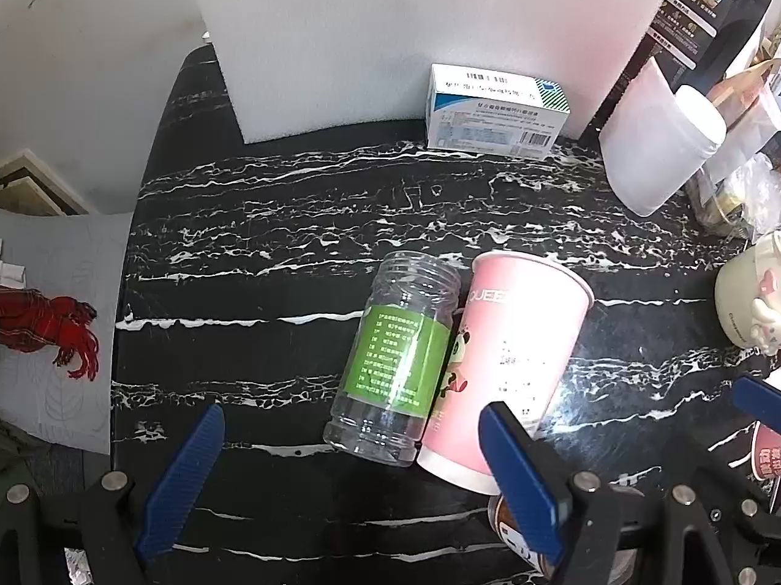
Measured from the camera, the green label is 219 mm away.
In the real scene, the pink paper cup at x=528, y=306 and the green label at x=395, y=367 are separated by 86 mm, point to point.
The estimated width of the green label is 54 mm.
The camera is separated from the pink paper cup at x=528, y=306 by 202 mm.
